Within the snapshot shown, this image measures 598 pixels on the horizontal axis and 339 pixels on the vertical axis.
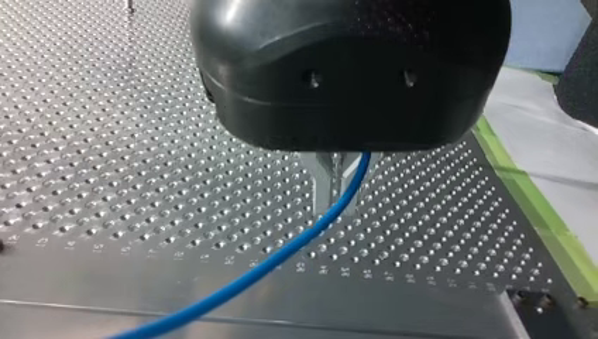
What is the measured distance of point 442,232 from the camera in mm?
440

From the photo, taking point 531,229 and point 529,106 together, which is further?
point 529,106

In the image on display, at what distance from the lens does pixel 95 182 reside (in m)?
0.383

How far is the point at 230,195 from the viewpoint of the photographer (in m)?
0.410

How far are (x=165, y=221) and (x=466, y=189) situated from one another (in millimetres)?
345

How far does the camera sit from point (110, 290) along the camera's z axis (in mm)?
305

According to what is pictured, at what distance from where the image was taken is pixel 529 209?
0.512m

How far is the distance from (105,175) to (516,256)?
0.409 meters

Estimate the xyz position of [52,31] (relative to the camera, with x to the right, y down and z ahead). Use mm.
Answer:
(-344, -207, 588)

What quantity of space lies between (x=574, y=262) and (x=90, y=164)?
1.628ft

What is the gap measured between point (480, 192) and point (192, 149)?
0.338 metres

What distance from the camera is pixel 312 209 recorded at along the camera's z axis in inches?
16.57

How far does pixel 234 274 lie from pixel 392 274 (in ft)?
0.457

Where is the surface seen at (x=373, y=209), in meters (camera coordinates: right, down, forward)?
(0.072, 0.028, 0.446)

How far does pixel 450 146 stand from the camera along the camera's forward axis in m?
0.590

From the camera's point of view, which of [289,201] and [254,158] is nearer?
[289,201]

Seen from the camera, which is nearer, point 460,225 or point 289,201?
point 289,201

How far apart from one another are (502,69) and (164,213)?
83.0 cm

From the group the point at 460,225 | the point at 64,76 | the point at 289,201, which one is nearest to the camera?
the point at 289,201

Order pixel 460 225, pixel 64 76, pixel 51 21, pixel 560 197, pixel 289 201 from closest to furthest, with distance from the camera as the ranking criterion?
pixel 289 201 → pixel 460 225 → pixel 64 76 → pixel 560 197 → pixel 51 21

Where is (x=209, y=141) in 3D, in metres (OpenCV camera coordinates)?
(-0.104, -0.045, 0.470)

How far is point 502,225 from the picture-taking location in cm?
47.5

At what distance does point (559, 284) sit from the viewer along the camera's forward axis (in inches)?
16.51
